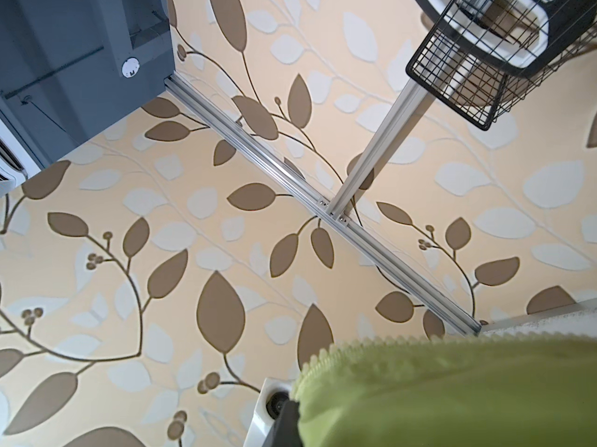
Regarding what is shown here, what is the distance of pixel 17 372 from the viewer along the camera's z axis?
1.689 feet

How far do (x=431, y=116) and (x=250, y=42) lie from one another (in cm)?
36.0

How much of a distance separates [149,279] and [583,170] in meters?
0.718

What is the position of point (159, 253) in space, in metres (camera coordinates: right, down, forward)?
(-0.285, 0.060, 0.650)

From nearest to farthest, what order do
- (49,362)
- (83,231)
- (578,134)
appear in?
(578,134) < (49,362) < (83,231)

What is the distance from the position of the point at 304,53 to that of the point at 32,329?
649 millimetres

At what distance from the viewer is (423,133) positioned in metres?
0.506

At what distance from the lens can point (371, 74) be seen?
497 mm

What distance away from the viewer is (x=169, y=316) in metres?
0.605

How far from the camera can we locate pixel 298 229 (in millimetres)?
754

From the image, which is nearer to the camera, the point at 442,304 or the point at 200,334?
the point at 200,334

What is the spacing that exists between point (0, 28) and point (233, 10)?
8.448 ft

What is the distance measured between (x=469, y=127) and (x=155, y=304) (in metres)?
0.612

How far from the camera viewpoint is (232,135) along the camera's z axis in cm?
79.6

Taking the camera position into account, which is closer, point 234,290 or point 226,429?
point 226,429

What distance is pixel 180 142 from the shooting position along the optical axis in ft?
2.536

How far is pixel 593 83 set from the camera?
1.129ft

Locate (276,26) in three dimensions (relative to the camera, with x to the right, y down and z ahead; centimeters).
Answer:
(-3.6, -31.3, 54.9)

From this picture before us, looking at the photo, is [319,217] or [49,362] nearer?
[49,362]

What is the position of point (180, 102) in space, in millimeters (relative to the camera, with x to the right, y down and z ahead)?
(-300, -288, 822)

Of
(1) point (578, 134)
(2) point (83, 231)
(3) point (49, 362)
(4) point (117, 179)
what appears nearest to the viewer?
(1) point (578, 134)

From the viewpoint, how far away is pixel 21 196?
2.069ft

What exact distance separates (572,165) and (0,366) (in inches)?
35.35
